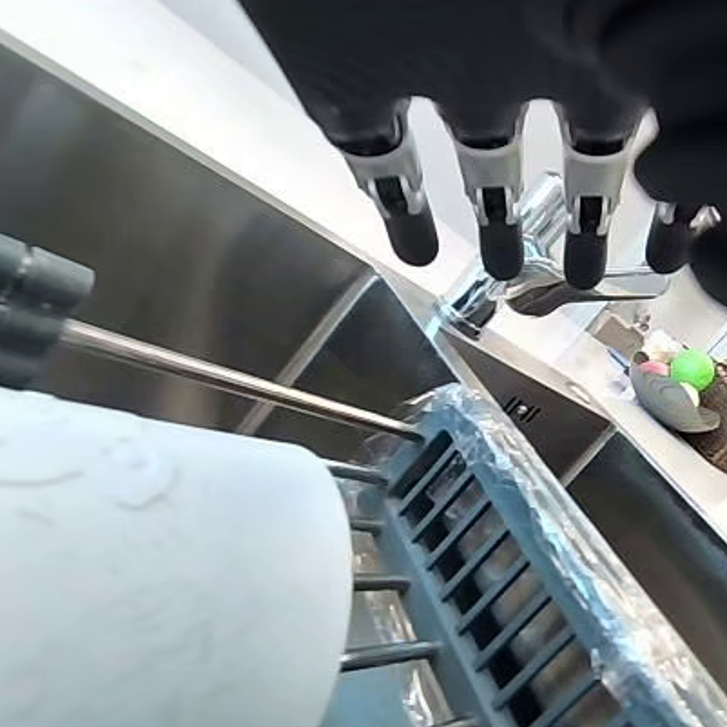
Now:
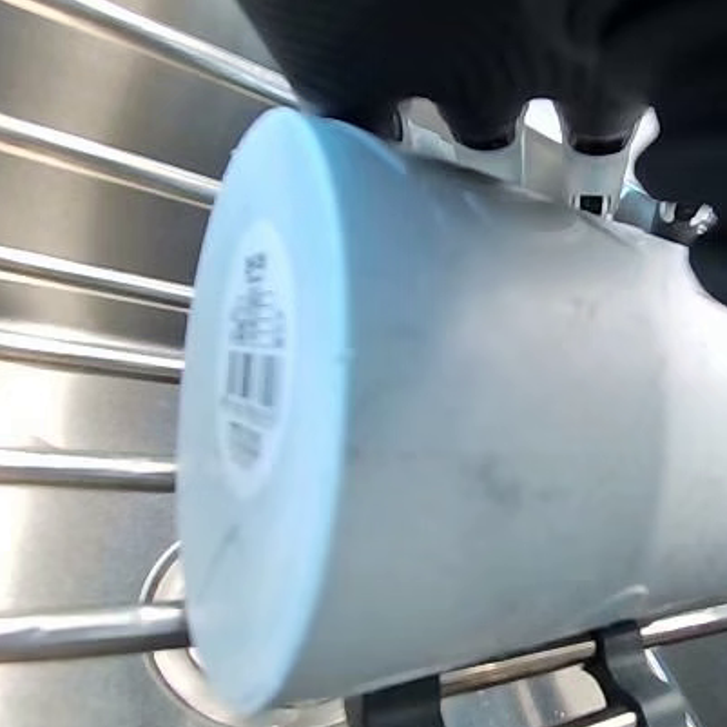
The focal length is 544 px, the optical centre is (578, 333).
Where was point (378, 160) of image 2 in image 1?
moved
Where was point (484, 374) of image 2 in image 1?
out of view
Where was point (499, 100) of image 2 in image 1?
on the gripper
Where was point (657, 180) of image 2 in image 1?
on the gripper
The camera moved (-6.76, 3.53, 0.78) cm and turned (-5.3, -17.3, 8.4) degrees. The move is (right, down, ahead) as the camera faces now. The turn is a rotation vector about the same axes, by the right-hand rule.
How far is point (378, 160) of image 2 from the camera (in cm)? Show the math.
In image 1: it moved, so can't triangulate
Depth ~ 7.7 cm
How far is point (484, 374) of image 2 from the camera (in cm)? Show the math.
In image 1: out of view, so can't triangulate
Depth ~ 7.7 cm
